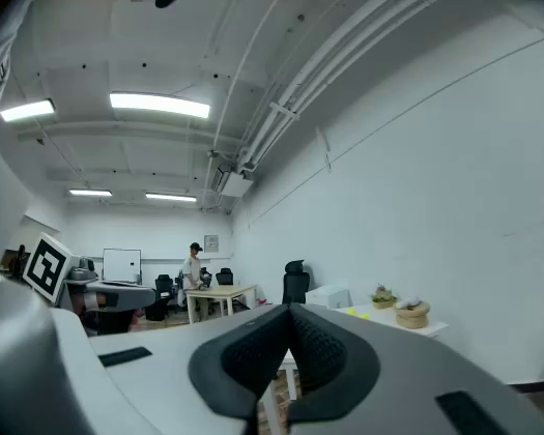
depth to the surface at x=228, y=254: 5.21 m.
camera proximity the surface at x=167, y=187 vs the surface at x=233, y=234: The surface at x=167, y=187.
viewer distance to the surface at x=255, y=211: 3.54 m.
the surface at x=202, y=237 distance to camera: 4.96 m.
3D distance between the surface at x=202, y=237 and the surface at x=228, y=254: 1.02 m.
distant one of the surface at x=218, y=291, the surface at x=222, y=89: The surface at x=218, y=291.
the surface at x=222, y=89 ↔ the surface at x=218, y=291 distance: 3.29 m.
